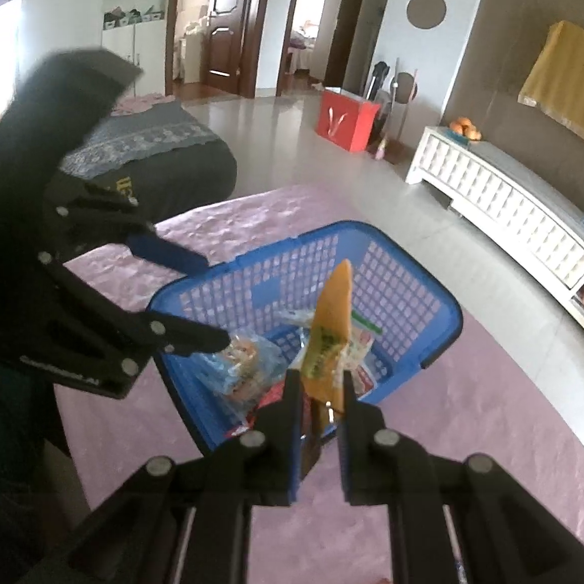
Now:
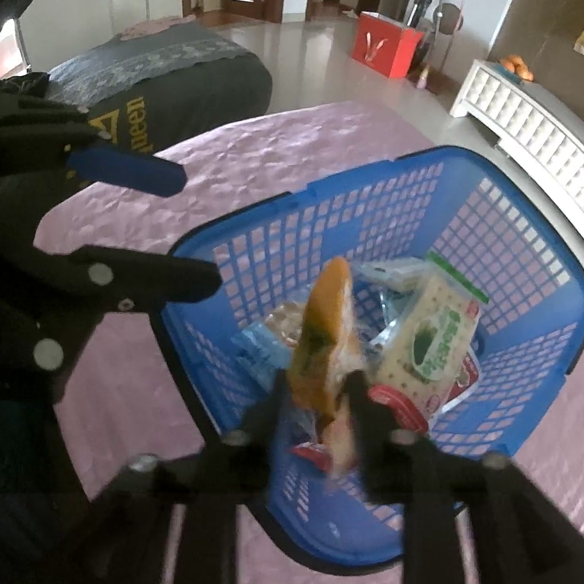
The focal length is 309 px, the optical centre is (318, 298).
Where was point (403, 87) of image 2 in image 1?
[363, 159]
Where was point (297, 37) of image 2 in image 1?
[269, 112]
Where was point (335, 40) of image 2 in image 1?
[304, 114]
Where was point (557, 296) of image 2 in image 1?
[434, 320]
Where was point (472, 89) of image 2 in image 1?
[424, 155]
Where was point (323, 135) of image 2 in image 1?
[269, 217]
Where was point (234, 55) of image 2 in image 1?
[206, 141]
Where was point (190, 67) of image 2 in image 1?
[169, 152]
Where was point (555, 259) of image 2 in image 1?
[428, 293]
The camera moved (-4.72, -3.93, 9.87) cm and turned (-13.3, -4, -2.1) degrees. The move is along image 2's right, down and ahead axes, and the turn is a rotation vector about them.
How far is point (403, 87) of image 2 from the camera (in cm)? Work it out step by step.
In image 1: (363, 159)
Lens distortion: too large to triangulate
Estimated depth: about 135.9 cm
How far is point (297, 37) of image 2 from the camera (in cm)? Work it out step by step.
In image 1: (269, 112)
Lens distortion: too large to triangulate
Estimated depth: about 160.9 cm
